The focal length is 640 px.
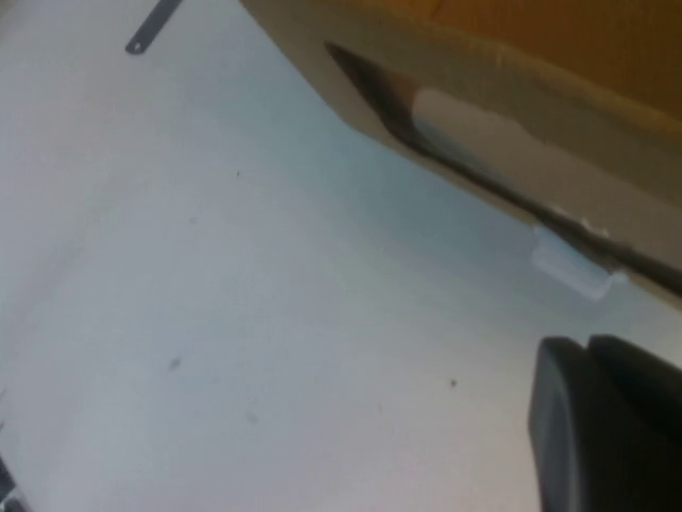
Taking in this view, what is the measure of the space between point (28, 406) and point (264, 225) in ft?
0.75

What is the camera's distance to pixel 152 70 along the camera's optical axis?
0.66m

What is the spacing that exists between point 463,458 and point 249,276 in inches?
8.15

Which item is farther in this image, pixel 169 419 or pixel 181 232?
pixel 181 232

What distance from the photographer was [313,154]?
0.53 meters

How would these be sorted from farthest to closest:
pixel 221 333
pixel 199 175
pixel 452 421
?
1. pixel 199 175
2. pixel 221 333
3. pixel 452 421

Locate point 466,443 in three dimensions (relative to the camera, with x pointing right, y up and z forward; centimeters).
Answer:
(7.2, -10.9, 37.5)

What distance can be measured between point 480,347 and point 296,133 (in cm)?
24.9

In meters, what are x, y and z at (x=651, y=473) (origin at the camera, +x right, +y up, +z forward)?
(0.034, -0.024, 0.071)

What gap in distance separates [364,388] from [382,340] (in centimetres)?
3.4

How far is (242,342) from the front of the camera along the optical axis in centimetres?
46.1

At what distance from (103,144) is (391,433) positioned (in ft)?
1.34

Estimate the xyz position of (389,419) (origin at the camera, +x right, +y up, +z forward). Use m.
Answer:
(0.030, -0.100, 0.397)

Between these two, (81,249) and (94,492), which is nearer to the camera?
(94,492)

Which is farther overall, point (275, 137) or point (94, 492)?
point (275, 137)

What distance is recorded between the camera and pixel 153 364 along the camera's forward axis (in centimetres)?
47.7

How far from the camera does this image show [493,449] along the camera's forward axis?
36.9 centimetres

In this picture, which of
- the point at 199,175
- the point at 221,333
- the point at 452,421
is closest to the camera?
the point at 452,421

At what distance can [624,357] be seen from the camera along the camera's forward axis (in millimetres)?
104

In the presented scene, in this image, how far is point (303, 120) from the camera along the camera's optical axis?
1.807ft

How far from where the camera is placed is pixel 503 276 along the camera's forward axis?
419 millimetres

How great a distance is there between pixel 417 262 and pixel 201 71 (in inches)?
12.61

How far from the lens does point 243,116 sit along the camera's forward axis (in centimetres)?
57.9
